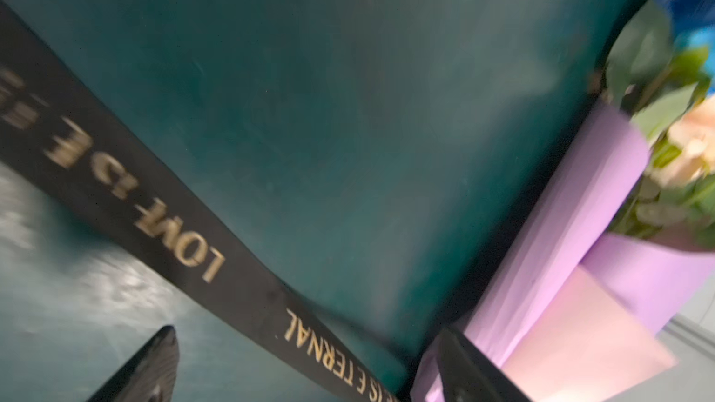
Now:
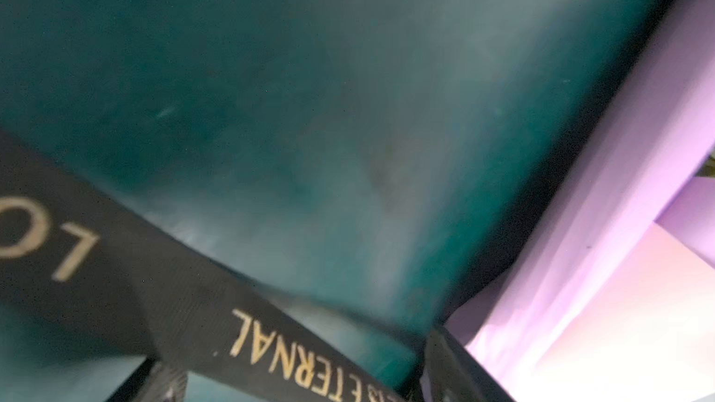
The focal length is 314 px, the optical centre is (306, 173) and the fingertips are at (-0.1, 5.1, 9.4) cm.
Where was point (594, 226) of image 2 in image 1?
[537, 266]
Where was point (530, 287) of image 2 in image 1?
[493, 311]
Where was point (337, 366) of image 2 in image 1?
[349, 360]
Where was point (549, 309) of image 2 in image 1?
[507, 328]
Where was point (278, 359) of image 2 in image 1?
[312, 347]
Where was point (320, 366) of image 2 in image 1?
[338, 357]
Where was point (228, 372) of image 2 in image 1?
[282, 350]
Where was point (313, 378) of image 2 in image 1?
[334, 364]
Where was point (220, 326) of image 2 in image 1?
[279, 318]
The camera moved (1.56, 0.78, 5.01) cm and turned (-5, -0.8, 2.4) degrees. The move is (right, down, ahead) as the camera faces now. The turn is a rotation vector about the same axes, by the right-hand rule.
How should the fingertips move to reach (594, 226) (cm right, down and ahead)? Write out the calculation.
Match in image 1: (537, 266)
Lens distortion: small
Corrected for the turn = (537, 266) rotated by (5, 0.8, -2.4) degrees = (542, 228)
Disparity in x = 542 - 594 = -52 px
Pixels from centre = 542 - 306 = 236 px
Depth = (focal length * move right - pixels from centre * move ahead) / disparity = (314 * 1.56 - 236 * 5.01) / (-52) = (489.84 - 1182.36) / (-52) = -692.52 / (-52) = 13.3 cm
Right of the camera ~ 12.3 cm
Down from the camera ~ 2.1 cm
From the fingertips = (right, down, depth) - fingertips = (12.3, 2.1, 13.3) - (-0.1, 5.1, 9.4) = (12.4, -3.0, 3.9) cm
Would the fingertips close on that exact spot? no
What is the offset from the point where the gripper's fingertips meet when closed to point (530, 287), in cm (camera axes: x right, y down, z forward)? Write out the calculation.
Match in image 1: (493, 311)
Lens distortion: small
Corrected for the turn = (493, 311) rotated by (5, 0.8, -2.4) degrees = (498, 273)
Disparity in x = 498 - 530 = -32 px
Pixels from centre = 498 - 306 = 192 px
Depth = (focal length * move right - pixels from centre * move ahead) / disparity = (314 * 1.56 - 192 * 5.01) / (-32) = (489.84 - 961.92) / (-32) = -472.08 / (-32) = 14.8 cm
Right of the camera ~ 10.6 cm
Down from the camera ~ 5.0 cm
From the fingertips = (right, down, depth) - fingertips = (10.6, 5.0, 14.8) - (-0.1, 5.1, 9.4) = (10.7, -0.1, 5.4) cm
Would the fingertips close on that exact spot? no
